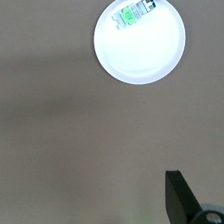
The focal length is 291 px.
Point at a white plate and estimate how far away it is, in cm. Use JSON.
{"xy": [140, 52], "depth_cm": 60.5}
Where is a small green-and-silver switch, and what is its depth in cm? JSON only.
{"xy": [132, 14], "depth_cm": 56.2}
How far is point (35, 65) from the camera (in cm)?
61.5
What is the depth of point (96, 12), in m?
0.589
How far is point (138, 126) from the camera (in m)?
0.642
